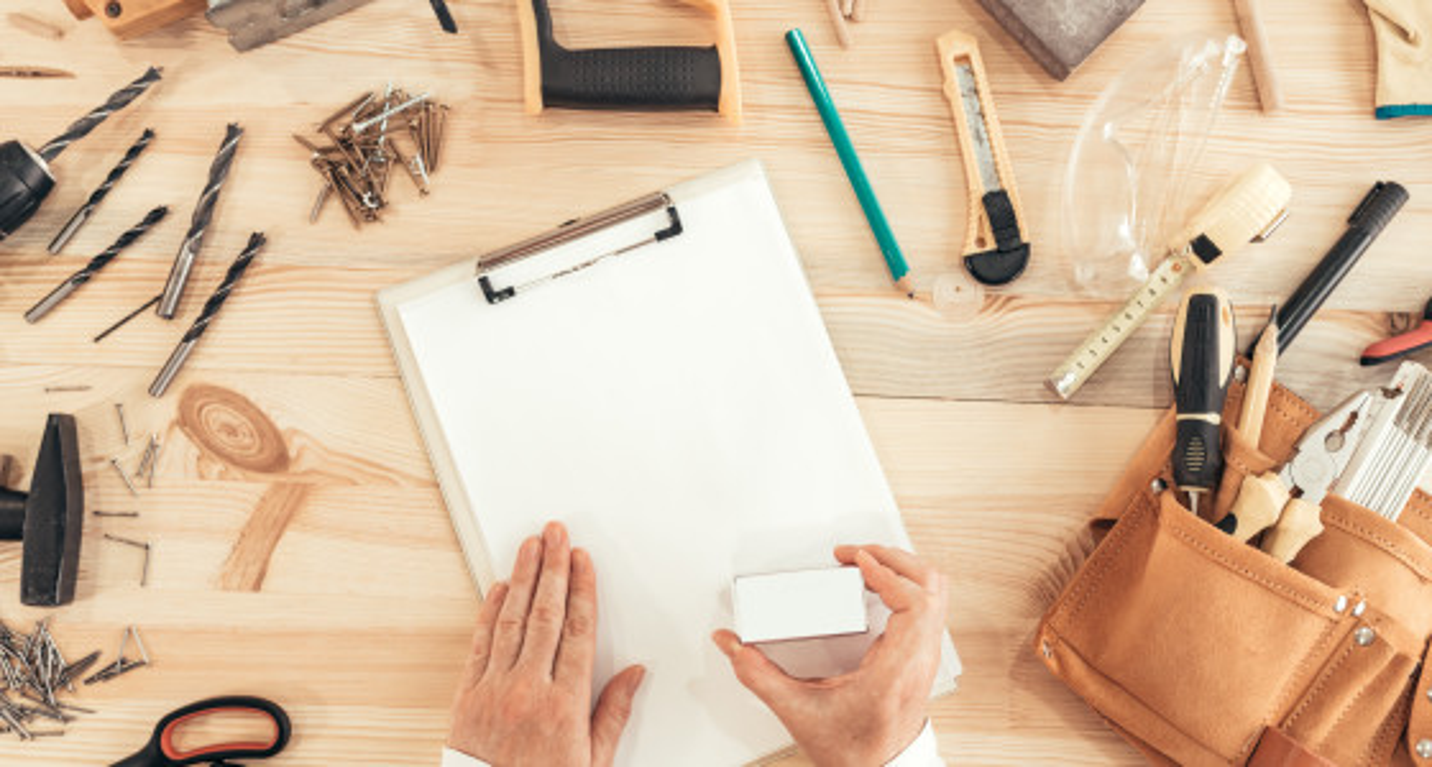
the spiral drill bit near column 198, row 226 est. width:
1.0 centimeters
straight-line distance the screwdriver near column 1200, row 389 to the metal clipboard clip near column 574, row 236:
34.7 centimeters
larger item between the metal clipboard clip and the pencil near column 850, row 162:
The pencil
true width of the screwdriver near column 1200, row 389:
2.7 centimeters
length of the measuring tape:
17.6 centimeters
